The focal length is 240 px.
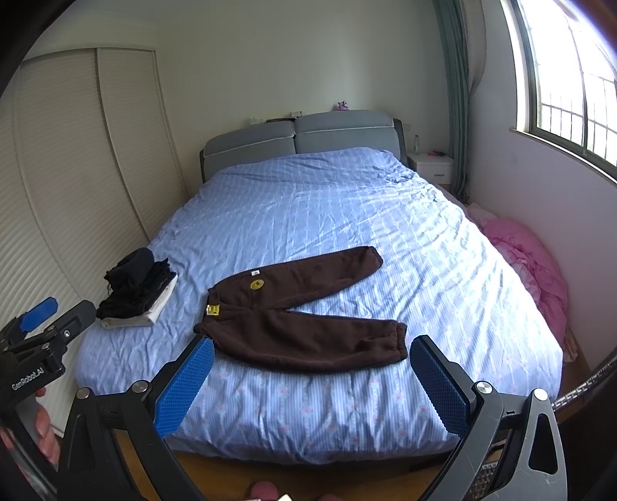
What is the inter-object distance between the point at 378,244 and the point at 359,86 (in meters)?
1.910

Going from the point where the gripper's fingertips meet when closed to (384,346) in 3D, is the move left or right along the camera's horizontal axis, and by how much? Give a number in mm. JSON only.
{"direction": "right", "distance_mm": 157}

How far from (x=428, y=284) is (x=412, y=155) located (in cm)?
194.3

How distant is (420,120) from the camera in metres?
1.900

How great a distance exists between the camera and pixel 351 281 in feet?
2.217

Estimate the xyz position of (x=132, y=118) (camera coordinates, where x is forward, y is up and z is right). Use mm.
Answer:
(1425, 1371, -1664)

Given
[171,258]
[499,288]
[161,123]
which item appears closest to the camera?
[499,288]

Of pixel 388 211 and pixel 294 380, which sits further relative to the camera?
pixel 388 211

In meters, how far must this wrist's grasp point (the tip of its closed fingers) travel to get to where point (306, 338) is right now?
0.447

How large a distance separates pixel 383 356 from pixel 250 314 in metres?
0.357

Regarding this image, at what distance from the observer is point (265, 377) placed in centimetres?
50.6

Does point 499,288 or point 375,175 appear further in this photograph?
point 375,175

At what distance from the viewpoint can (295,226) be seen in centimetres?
99.5

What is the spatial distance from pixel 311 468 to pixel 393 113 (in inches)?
103.82

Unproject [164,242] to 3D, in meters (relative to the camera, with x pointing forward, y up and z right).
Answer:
(1.140, 0.124, -0.817)

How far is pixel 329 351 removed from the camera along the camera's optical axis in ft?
1.720

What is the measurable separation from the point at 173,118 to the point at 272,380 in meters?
2.779

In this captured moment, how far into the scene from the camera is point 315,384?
1.586 ft

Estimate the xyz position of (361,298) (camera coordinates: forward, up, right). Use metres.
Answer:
(0.650, -0.094, 0.144)

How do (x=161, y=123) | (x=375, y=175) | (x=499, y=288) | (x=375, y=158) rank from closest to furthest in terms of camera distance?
1. (x=499, y=288)
2. (x=375, y=175)
3. (x=375, y=158)
4. (x=161, y=123)

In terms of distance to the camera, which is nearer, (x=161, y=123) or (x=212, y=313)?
(x=212, y=313)

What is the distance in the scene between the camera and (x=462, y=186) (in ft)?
6.246

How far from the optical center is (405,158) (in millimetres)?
1918

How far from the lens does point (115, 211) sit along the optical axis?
1395 millimetres

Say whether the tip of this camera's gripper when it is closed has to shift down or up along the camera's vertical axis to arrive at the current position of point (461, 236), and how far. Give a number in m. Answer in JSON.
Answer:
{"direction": "up", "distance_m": 0.149}

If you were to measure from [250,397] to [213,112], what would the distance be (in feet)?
8.346

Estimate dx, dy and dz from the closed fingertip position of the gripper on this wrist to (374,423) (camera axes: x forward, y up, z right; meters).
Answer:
(0.276, -0.298, 0.133)
